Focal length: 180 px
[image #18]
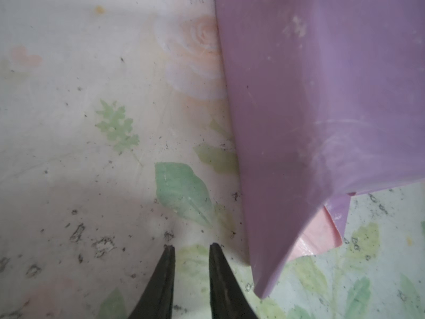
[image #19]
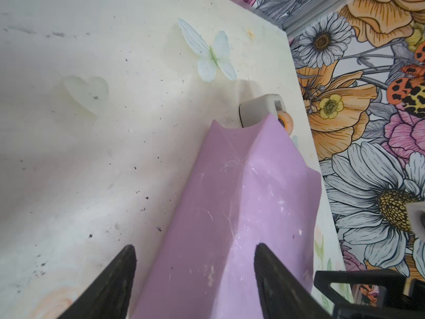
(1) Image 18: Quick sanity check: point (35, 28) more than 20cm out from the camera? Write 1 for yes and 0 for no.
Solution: 0
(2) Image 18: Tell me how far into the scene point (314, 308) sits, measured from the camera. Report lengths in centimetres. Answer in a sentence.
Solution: It's roughly 15.0cm from the lens.
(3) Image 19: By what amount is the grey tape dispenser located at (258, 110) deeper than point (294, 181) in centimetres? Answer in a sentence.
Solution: That's about 6.9cm.
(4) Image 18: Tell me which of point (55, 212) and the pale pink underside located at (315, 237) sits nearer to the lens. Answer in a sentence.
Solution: It's point (55, 212).
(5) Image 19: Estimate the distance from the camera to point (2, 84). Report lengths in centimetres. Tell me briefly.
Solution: 10.8cm from the camera.
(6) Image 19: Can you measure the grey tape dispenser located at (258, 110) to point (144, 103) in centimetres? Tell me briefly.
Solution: 16.7cm
